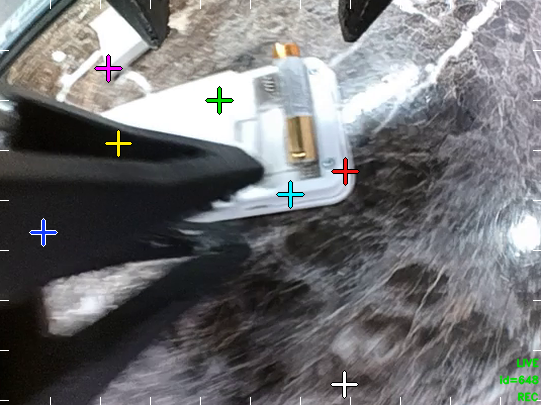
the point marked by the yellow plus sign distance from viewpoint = 7.6 cm
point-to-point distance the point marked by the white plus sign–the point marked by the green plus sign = 10.6 cm
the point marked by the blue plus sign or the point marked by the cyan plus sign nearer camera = the point marked by the blue plus sign
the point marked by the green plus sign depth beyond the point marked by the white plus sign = 2.5 cm
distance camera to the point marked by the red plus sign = 10.5 cm
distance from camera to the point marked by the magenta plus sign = 16.7 cm
